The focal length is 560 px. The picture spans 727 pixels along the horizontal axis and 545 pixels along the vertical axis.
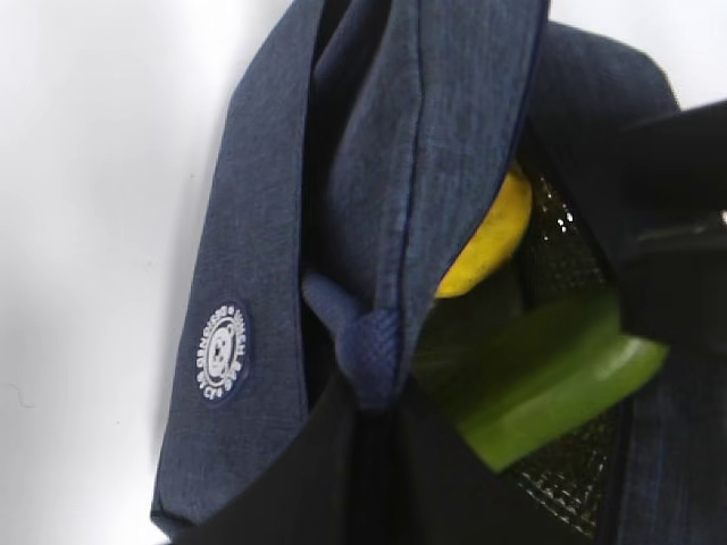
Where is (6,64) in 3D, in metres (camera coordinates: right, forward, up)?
(-0.198, 0.313, 0.106)

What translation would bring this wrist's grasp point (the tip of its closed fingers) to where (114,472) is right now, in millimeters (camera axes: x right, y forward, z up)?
(-127, 161, -74)

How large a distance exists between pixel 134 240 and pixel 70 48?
0.119 meters

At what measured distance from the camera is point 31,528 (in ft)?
0.881

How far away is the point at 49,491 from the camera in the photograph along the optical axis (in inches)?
10.77

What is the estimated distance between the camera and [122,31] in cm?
33.1

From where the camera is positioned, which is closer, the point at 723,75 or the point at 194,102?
the point at 194,102

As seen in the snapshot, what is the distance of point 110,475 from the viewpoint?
0.281 m

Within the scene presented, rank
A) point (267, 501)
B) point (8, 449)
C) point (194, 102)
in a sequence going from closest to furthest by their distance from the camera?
point (267, 501), point (8, 449), point (194, 102)

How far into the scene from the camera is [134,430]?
28.7cm

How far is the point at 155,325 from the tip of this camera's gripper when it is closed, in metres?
0.213

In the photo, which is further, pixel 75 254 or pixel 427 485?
pixel 75 254

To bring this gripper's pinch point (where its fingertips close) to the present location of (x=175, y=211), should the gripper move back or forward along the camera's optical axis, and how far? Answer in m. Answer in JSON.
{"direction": "forward", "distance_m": 0.195}

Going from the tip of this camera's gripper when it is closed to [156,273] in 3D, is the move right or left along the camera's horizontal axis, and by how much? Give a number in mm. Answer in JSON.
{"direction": "left", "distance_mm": 115}

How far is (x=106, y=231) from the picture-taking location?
30.5 cm

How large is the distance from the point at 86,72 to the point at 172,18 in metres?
0.059

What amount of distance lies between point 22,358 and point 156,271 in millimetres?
76

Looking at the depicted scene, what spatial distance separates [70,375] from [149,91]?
16.3cm

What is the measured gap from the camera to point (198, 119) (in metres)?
0.329

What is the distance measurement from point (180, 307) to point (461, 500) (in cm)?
25.8

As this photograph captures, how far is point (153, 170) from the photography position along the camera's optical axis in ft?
1.041

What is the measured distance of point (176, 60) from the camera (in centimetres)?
33.4

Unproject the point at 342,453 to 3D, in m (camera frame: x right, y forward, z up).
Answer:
(-0.003, 0.083, -0.030)

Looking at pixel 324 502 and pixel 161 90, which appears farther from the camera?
pixel 161 90

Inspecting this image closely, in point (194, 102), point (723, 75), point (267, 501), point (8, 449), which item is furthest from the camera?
point (723, 75)

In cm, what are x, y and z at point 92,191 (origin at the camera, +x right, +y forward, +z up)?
(-14.8, 30.8, 3.4)

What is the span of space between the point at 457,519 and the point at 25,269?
29.3cm
